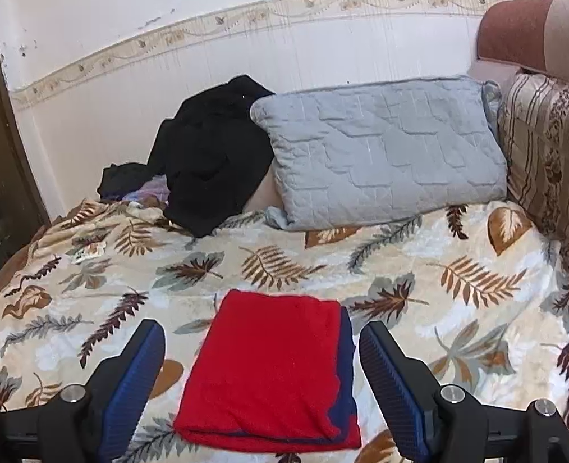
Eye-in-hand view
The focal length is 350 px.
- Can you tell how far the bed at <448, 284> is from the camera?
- It's about 55 centimeters away.
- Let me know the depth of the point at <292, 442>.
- Close to 32 centimeters.
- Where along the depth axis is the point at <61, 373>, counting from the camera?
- Depth: 45 centimeters.
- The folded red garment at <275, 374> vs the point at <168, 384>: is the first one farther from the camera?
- Nope
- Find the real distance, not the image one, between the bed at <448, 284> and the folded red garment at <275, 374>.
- Roughly 35 centimeters in a straight line.
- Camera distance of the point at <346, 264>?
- Estimated at 66 centimeters.
